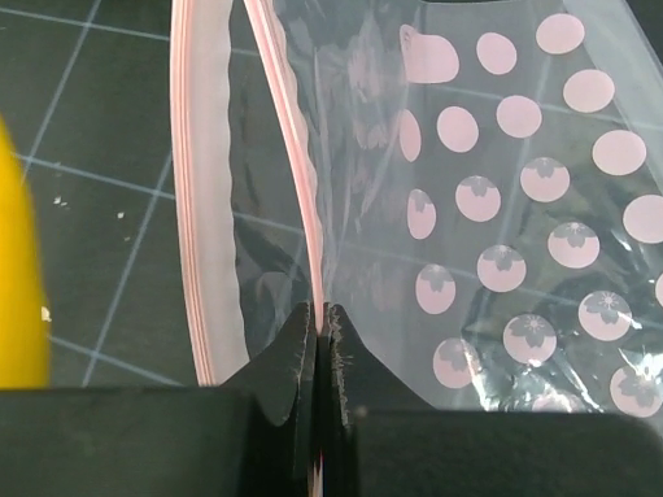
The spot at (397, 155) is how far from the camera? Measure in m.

0.297 m

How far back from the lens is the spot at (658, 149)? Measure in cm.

27.8 cm

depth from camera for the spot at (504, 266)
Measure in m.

0.280 m

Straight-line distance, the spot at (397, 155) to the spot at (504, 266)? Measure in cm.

8.7 cm

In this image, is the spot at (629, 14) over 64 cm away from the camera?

nope

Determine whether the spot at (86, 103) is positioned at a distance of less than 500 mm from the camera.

yep

